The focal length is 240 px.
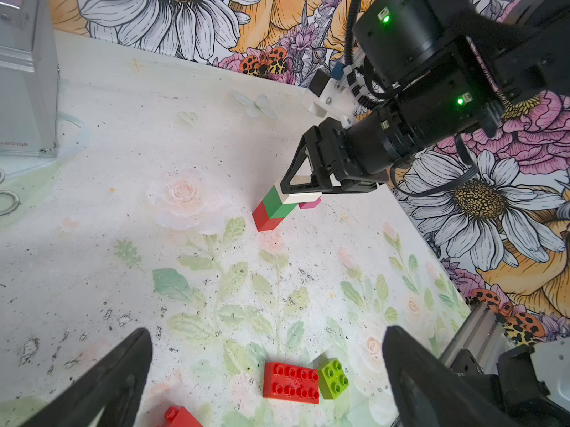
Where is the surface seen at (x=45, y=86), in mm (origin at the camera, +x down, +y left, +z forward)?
(-126, 254, 235)

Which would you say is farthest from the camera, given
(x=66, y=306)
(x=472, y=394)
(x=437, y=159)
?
(x=437, y=159)

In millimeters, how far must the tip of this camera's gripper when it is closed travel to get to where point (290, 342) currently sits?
251

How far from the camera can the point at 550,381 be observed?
31.2 centimetres

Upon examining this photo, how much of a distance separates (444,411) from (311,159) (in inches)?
8.77

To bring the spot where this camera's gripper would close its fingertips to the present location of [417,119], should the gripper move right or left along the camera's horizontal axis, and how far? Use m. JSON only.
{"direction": "right", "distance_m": 0.122}

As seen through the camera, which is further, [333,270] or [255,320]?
[333,270]

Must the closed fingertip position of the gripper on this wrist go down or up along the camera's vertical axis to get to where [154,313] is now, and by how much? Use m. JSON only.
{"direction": "down", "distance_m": 0.053}

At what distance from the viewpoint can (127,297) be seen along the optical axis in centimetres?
24.8

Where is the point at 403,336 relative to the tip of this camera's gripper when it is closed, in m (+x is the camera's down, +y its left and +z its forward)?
(-0.006, -0.049, -0.005)

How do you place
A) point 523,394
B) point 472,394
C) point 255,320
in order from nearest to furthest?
1. point 472,394
2. point 255,320
3. point 523,394

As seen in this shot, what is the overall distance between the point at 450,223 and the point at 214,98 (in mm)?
670

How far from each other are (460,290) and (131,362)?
813 mm

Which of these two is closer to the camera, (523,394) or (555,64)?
(555,64)

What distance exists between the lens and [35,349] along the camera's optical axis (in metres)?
0.20

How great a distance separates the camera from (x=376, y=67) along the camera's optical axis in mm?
215

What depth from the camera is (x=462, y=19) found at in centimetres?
17.7

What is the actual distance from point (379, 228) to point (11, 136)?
61.6cm

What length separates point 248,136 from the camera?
48.8 centimetres

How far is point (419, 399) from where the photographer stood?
86 mm

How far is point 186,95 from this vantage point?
1.486 ft

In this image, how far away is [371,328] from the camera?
0.41 m

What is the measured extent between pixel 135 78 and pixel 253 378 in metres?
0.48

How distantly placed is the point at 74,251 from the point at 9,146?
5.16 inches

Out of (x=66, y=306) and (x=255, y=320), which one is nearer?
(x=66, y=306)

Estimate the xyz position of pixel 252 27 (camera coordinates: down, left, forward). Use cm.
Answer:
(-41.2, 7.8, 55.2)

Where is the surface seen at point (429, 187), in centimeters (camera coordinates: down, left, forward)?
(-6.9, -40.4, 70.1)
